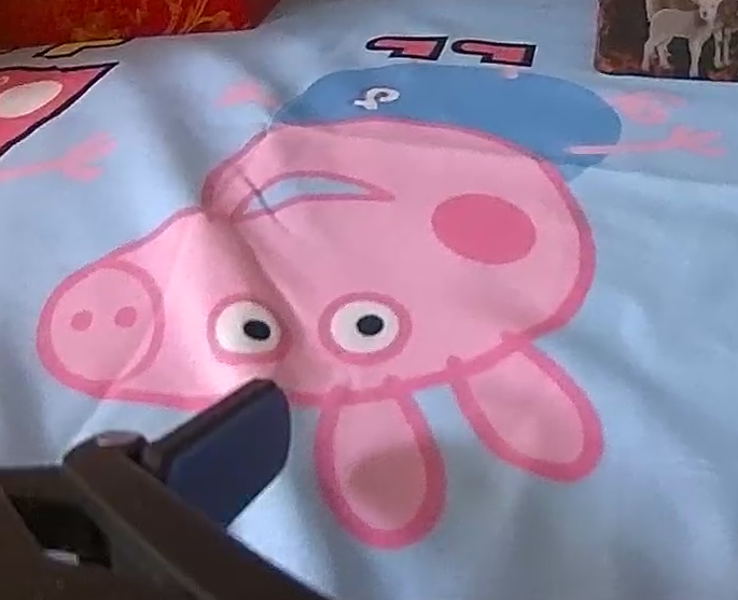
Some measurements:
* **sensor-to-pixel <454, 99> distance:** 29.2 centimeters.
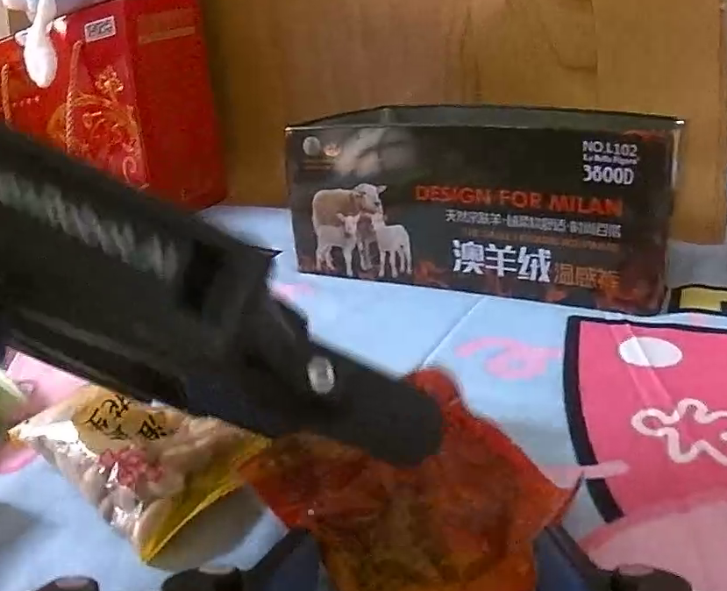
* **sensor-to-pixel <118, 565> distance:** 16.3 centimeters.
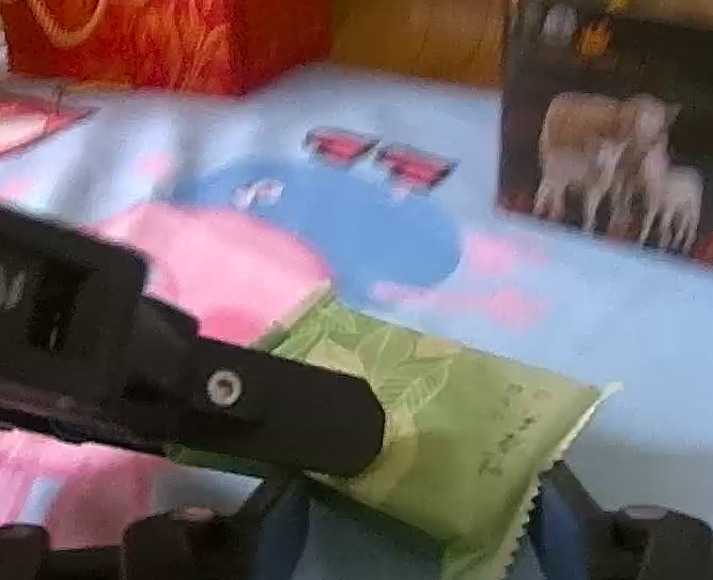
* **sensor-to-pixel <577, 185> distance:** 26.0 centimeters.
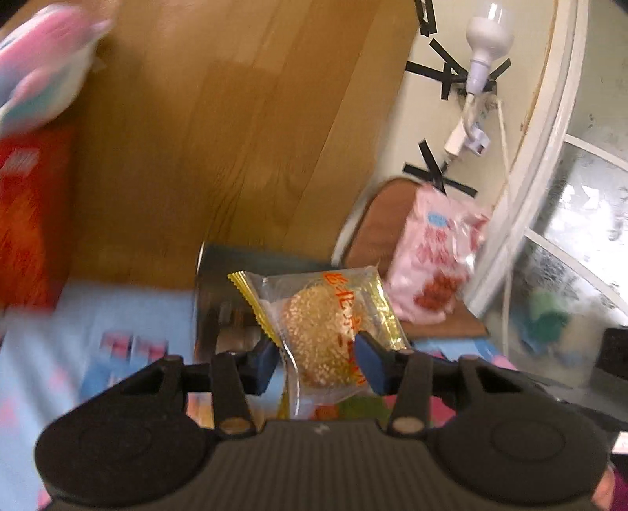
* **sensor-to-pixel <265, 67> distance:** 28.0 centimeters.
